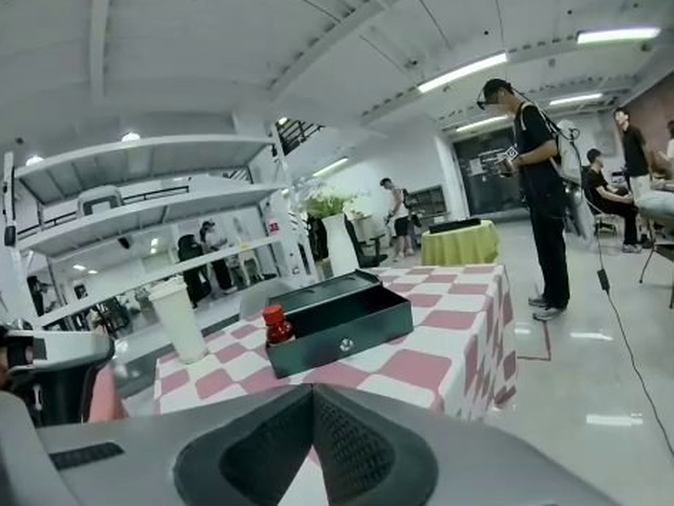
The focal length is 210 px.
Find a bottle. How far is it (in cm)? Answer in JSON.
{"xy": [276, 328], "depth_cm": 32.7}
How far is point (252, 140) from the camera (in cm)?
156.8
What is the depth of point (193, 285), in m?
2.700
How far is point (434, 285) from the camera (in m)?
0.512
